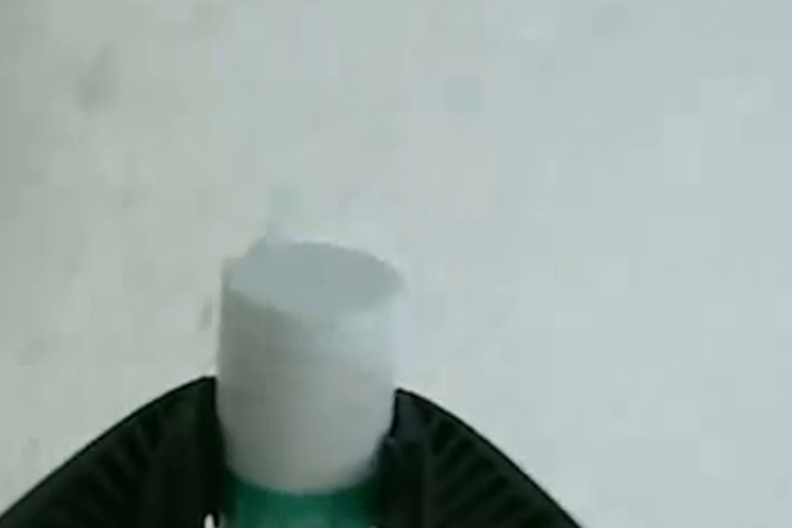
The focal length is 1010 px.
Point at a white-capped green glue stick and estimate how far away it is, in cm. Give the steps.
Pixel: (305, 353)
Opposite edges: (223, 518), (371, 527)
Size in pixels = sqrt((371 - 223)^2 + (527 - 518)^2) = 148 px
Actual size: about 1.8 cm
Depth = focal length * actual size / size in pixels = 1010 * 1.8 / 148 = 12.3 cm
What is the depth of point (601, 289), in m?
0.292
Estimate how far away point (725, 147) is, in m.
0.300
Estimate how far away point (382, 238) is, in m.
0.268
